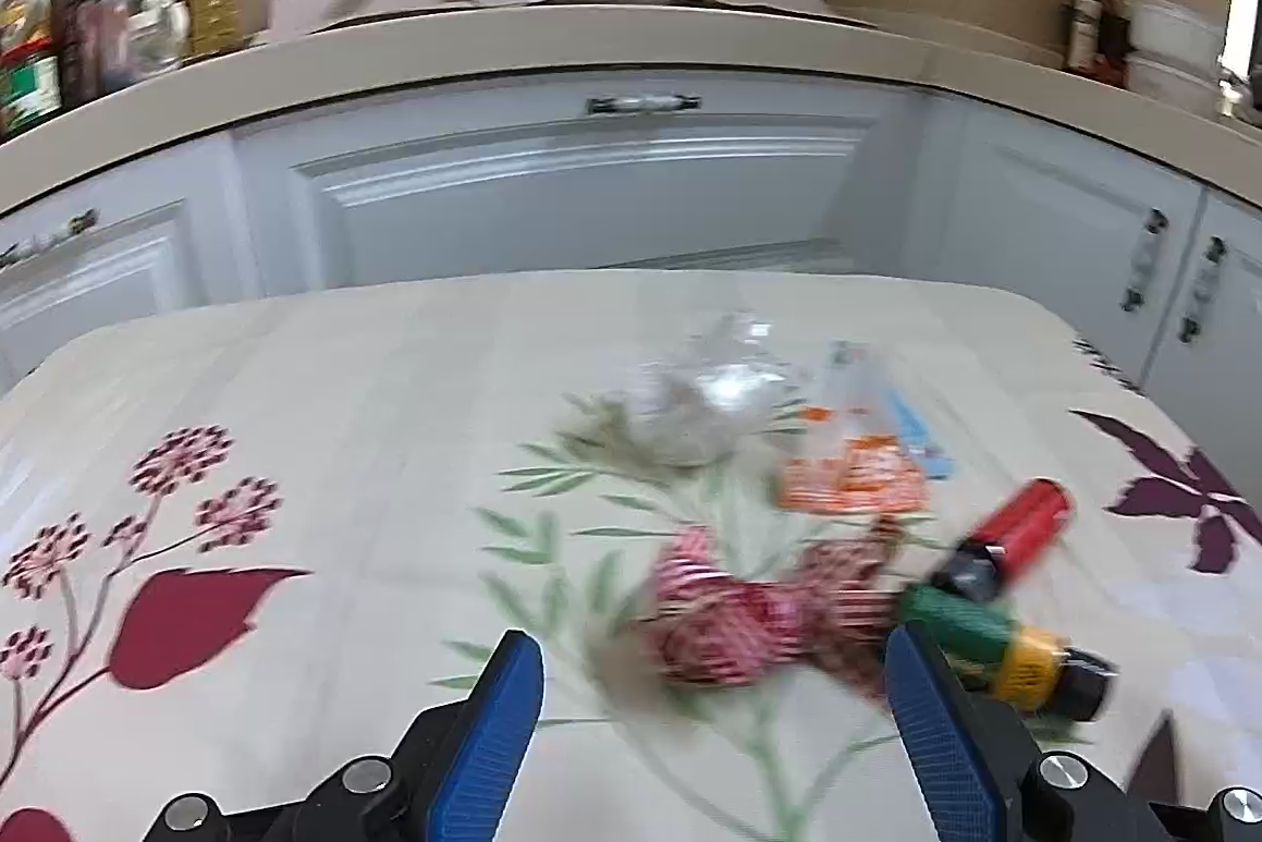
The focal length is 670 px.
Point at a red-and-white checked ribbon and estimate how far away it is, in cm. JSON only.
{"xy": [724, 630], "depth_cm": 16.3}
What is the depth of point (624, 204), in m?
0.65
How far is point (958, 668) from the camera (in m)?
0.17
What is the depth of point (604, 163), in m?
0.62
